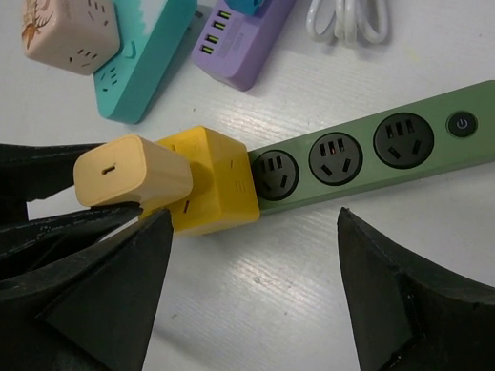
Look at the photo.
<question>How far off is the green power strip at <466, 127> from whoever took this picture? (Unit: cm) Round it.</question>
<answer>roughly 22 cm</answer>
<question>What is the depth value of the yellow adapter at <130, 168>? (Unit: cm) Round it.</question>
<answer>roughly 17 cm</answer>
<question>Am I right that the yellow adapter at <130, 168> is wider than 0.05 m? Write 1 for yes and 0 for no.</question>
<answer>0</answer>
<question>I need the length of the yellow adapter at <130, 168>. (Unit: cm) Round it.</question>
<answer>roughly 6 cm</answer>
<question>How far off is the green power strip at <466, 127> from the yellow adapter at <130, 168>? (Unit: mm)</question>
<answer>roughly 193 mm</answer>
